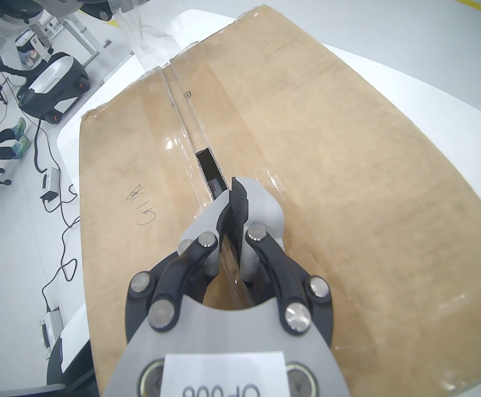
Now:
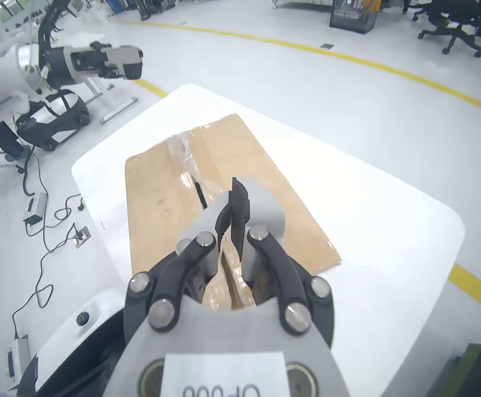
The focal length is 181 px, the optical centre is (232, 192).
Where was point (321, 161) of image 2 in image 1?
[399, 104]
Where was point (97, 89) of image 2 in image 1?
[93, 48]
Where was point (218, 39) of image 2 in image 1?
out of view
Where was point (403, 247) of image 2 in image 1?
out of view
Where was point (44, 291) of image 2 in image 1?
[69, 266]
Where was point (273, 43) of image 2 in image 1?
out of view
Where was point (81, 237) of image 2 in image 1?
hidden
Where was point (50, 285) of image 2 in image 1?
[74, 260]
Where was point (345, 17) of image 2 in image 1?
out of view
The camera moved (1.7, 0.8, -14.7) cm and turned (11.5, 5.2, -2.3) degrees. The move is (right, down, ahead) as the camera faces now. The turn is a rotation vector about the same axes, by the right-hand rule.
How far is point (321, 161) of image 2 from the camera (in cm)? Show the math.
Same point in image 1: (399, 104)
Lens distortion: too large to triangulate
Estimated depth ≈ 45.1 cm
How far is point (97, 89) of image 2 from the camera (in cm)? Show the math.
Same point in image 1: (93, 48)
Lens distortion: too large to triangulate
Estimated depth ≈ 222.0 cm
